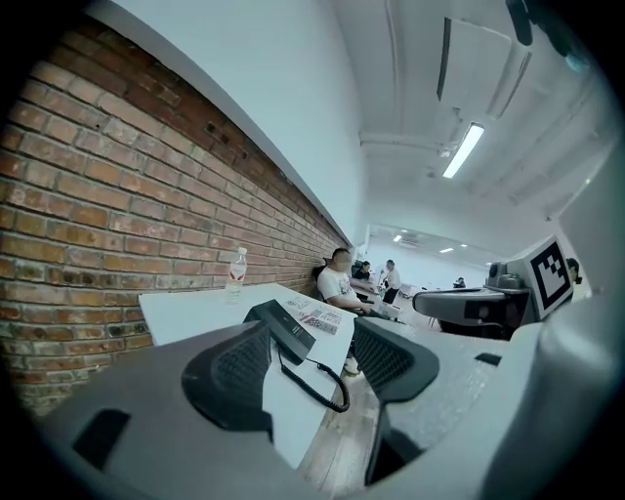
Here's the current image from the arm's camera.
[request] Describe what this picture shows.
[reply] A fisheye view from a gripper shows a white table with a dark corded telephone and a plastic bottle beside a brick wall, with several people in the bright room beyond.
[request] What's the camera's distance to the telephone at [284, 330]? Roughly is fine.
[reply] ~367 millimeters.
[request] The spot at pixel [354, 135] is how far from the camera? Roughly is fine.
[reply] ~1535 millimeters.
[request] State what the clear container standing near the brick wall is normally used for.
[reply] Holding drinks
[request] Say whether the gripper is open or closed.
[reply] The gripper is open.
[request] Depth estimate for the spot at pixel [338, 136], please. Roughly is fine.
[reply] ~1125 millimeters.
